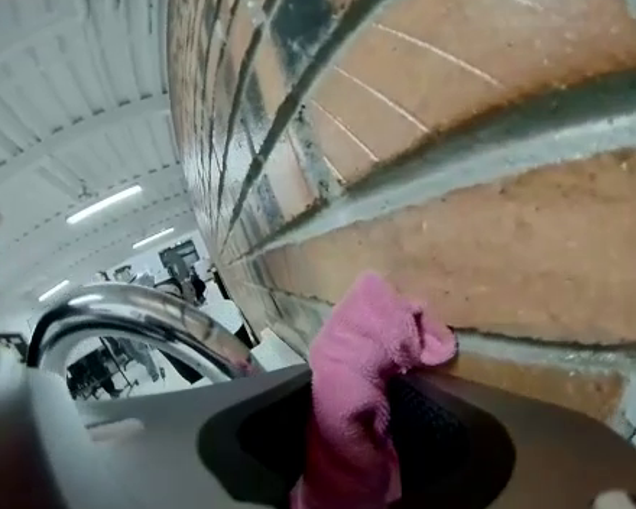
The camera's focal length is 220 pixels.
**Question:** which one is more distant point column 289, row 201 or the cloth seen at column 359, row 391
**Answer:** Point column 289, row 201

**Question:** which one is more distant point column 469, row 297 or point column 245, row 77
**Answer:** Point column 245, row 77

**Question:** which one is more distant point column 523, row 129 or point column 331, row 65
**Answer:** Point column 331, row 65

